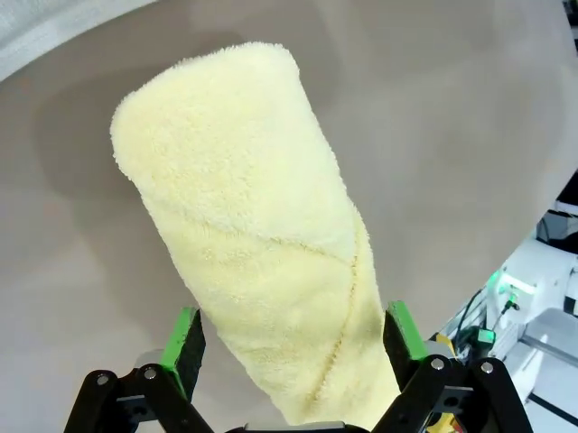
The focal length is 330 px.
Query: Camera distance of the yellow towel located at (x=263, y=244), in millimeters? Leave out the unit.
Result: 116
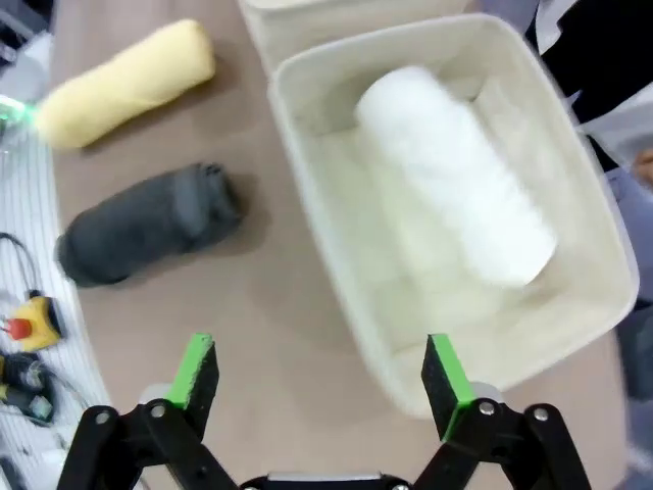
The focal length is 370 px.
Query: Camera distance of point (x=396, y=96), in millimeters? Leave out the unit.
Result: 289
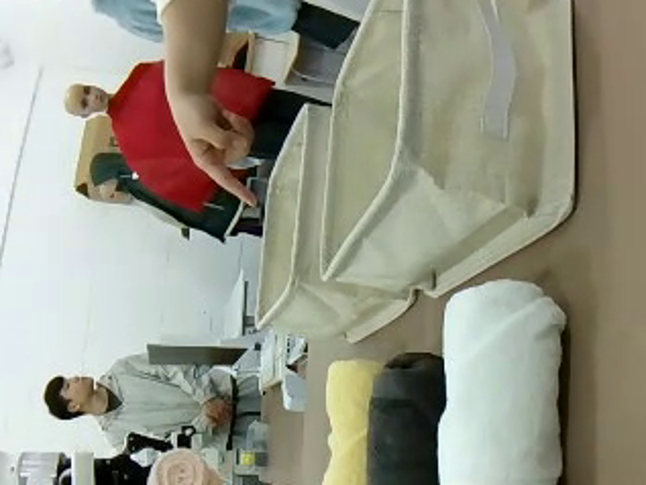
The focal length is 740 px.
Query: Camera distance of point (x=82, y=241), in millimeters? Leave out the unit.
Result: 4713
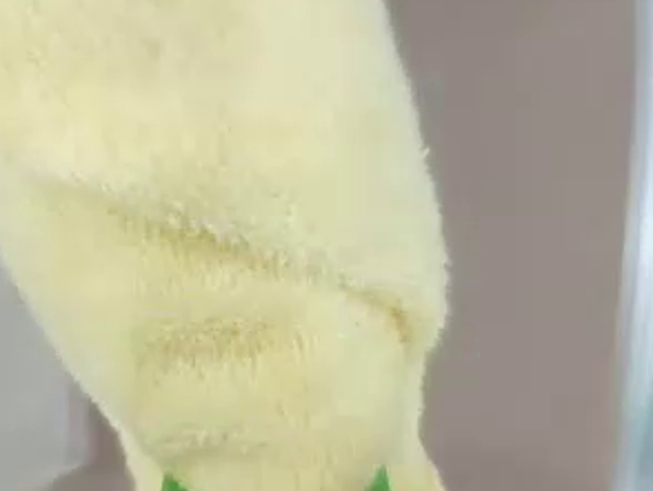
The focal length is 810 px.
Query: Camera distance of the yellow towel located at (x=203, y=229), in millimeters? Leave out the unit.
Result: 112
